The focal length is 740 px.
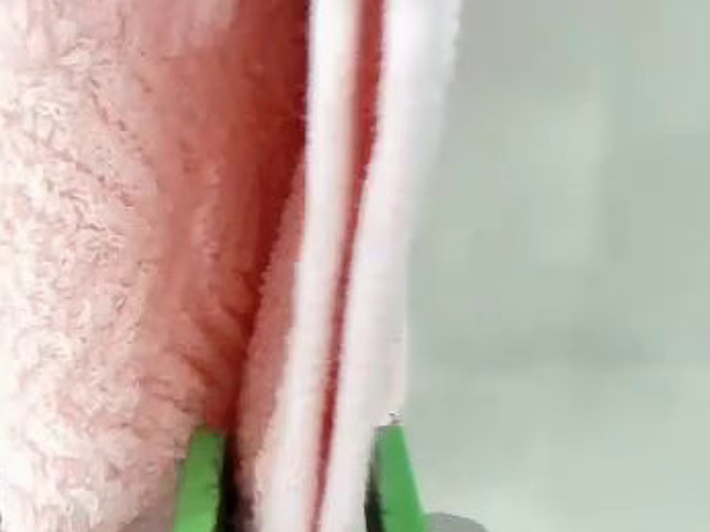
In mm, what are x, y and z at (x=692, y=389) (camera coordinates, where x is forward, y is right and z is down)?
(497, 246, 89)

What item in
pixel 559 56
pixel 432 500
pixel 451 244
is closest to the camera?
pixel 559 56

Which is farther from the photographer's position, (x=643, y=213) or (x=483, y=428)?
(x=483, y=428)

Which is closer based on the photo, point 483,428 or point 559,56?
point 559,56

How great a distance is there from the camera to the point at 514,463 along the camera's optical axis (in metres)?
0.540

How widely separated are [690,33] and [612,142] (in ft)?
0.300

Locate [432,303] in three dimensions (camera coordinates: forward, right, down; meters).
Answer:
(0.522, 0.055, 0.027)

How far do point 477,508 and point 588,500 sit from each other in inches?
3.42

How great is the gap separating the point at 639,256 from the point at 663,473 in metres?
0.171

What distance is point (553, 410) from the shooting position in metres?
0.523

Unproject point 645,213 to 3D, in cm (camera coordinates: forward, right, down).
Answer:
(47.6, 19.7, -3.5)

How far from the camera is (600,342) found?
50.4 centimetres

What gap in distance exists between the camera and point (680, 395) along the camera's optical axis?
0.500 meters

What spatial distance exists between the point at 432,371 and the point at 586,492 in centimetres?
15.5

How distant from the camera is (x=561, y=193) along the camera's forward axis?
48.5 cm

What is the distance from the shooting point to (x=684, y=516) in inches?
20.56

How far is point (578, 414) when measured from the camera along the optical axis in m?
0.520

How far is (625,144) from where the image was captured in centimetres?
46.7

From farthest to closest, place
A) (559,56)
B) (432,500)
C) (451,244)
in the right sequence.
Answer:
1. (432,500)
2. (451,244)
3. (559,56)

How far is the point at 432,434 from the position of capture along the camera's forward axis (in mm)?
548

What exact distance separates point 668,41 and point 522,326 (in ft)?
0.720

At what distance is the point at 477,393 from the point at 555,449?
0.074m

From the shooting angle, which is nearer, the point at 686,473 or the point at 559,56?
the point at 559,56
